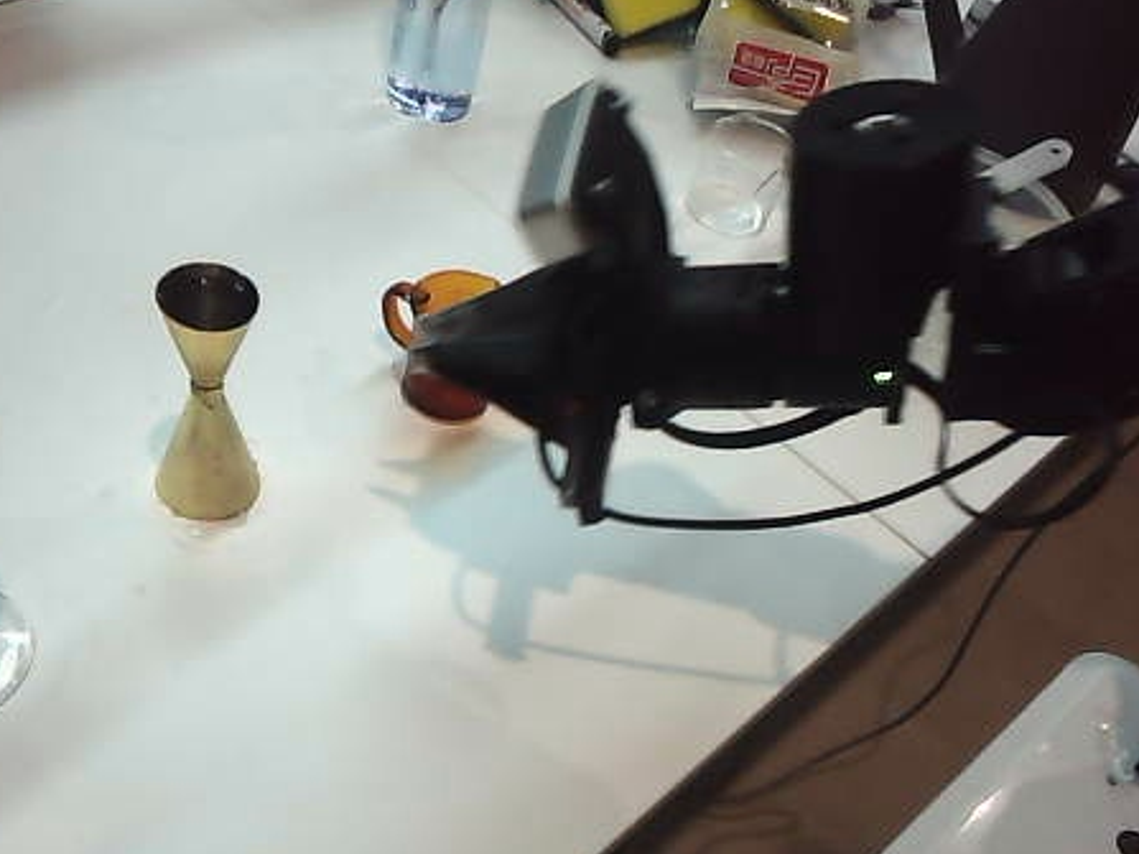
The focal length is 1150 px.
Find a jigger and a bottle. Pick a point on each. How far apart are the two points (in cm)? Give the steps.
Jigger: at (205, 299), depth ≈ 50.6 cm
Bottle: at (442, 11), depth ≈ 75.6 cm
Gap in the image plane ≈ 26.6 cm
Depth gap = 75.6 − 50.6 = 25.0 cm
Distance = √(gap in the image plane² + depth gap²) = √(26.6² + 25.0²) = 36.5 cm
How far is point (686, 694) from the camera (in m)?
0.570
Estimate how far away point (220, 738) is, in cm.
51.6
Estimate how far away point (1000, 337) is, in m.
0.412
